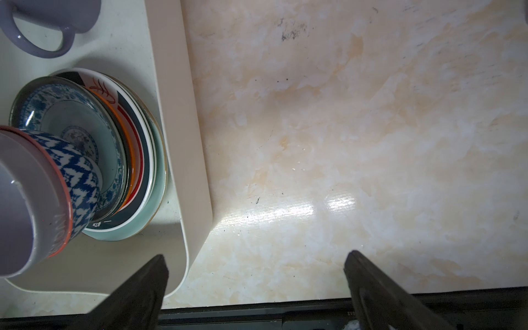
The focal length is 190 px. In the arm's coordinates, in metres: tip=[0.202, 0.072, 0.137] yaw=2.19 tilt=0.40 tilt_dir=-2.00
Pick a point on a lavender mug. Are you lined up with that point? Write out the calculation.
Lavender mug: at (70, 16)
Spot straight below the gripper: (278, 188)
Error right in the picture ≈ -0.226 m
Error up in the picture ≈ 0.183 m
Picture right, in the arm's axes = (cos(yaw), sin(yaw)) = (cos(2.19), sin(2.19)) = (-0.580, 0.814)
Picture up, in the arm's axes = (-sin(yaw), cos(yaw)) = (-0.814, -0.580)
Move = error right × picture right + error up × picture up = -0.226 × (-0.580, 0.814) + 0.183 × (-0.814, -0.580) = (-0.018, -0.290) m
Goal = tip + move = (0.202, 0.072) + (-0.018, -0.290) = (0.184, -0.218) m
Length of the move = √((-0.018)² + (-0.290)²) = 0.291 m
Lined up (within 0.02 m)? 0.291 ≥ 0.02, so no
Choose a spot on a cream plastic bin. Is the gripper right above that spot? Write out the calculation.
Cream plastic bin: at (94, 265)
Spot straight below the gripper: (278, 188)
Error right in the picture ≈ -0.220 m
Error up in the picture ≈ -0.089 m
Picture right, in the arm's axes = (cos(yaw), sin(yaw)) = (cos(2.19), sin(2.19)) = (-0.580, 0.814)
Picture up, in the arm's axes = (-sin(yaw), cos(yaw)) = (-0.814, -0.580)
Move = error right × picture right + error up × picture up = -0.220 × (-0.580, 0.814) + (-0.089) × (-0.814, -0.580) = (0.200, -0.127) m
Goal = tip + move = (0.202, 0.072) + (0.200, -0.127) = (0.402, -0.055) m
Length of the move = √(0.200² + (-0.127)²) = 0.237 m
Lined up (within 0.02 m)? 0.237 ≥ 0.02, so no
